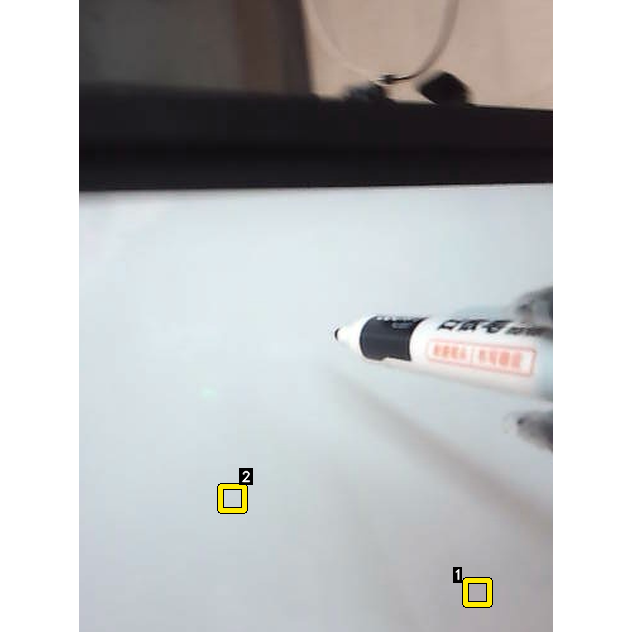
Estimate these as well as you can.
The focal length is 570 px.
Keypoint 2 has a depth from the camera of 238 mm.
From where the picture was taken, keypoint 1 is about 293 mm away.
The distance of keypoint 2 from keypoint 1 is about 143 mm.
